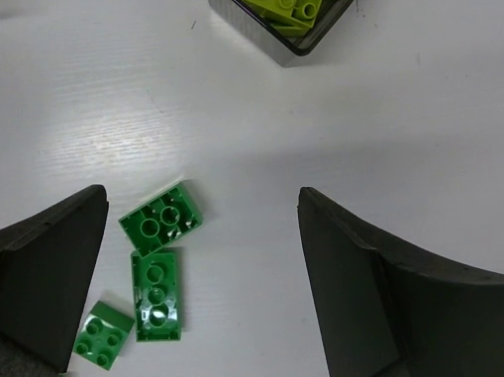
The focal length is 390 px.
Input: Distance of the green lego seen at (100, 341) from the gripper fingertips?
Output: 180 millimeters
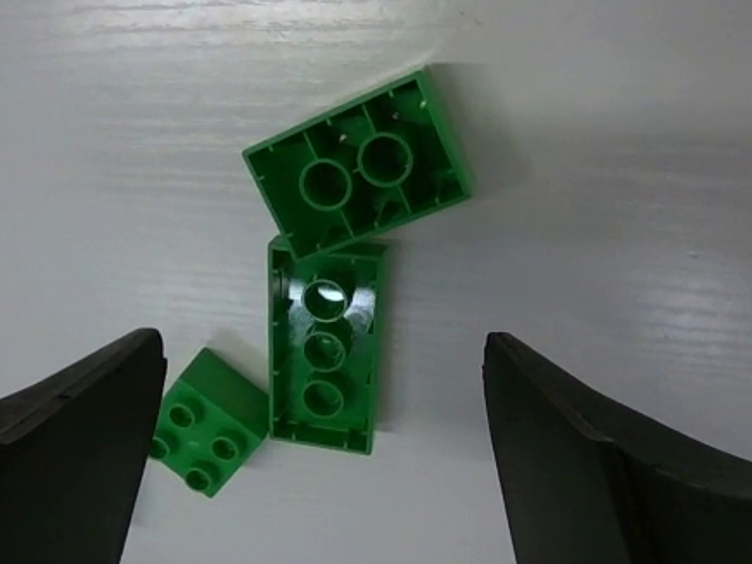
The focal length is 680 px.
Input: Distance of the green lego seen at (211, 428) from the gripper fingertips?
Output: 70 millimeters
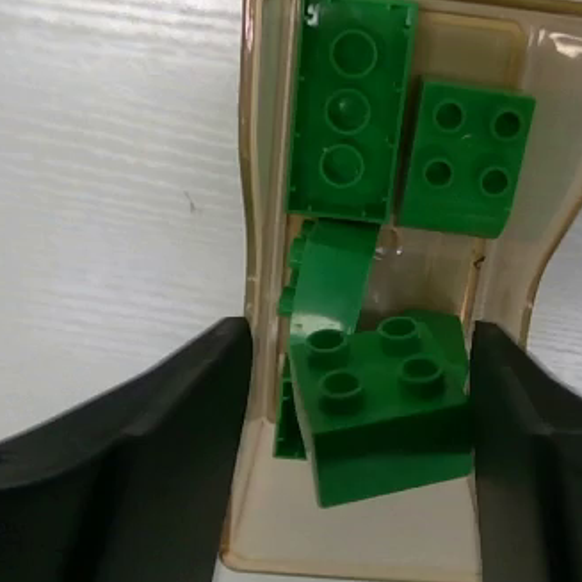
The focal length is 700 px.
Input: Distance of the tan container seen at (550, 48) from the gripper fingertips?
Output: 109 millimeters
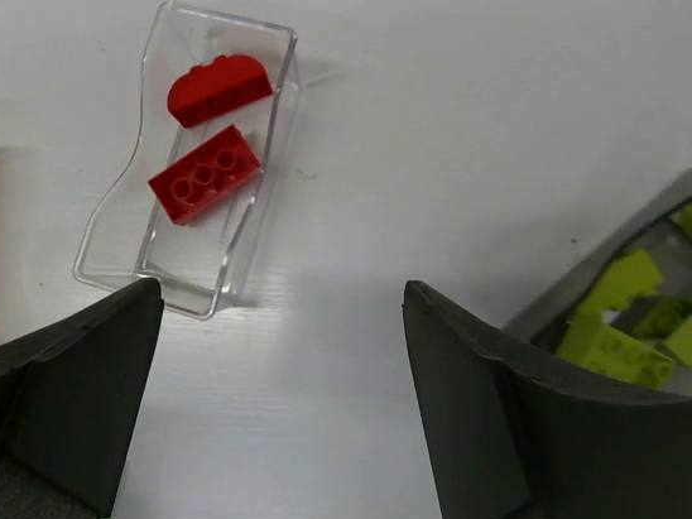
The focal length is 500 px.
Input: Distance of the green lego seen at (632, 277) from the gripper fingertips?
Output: 211 millimeters
